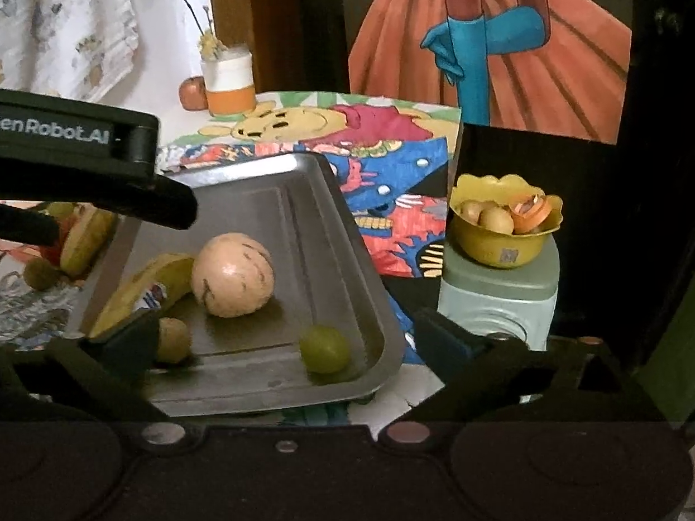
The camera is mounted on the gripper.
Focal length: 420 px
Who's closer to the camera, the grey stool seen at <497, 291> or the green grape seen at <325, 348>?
The green grape, I think.
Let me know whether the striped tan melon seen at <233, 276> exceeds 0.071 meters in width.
no
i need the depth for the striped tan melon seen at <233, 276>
About 0.24 meters from the camera.
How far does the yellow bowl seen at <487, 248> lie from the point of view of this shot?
Approximately 0.63 meters.
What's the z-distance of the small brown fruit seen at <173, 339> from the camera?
Roughly 0.22 meters from the viewpoint.
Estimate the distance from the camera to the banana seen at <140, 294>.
Roughly 0.24 meters from the viewpoint.
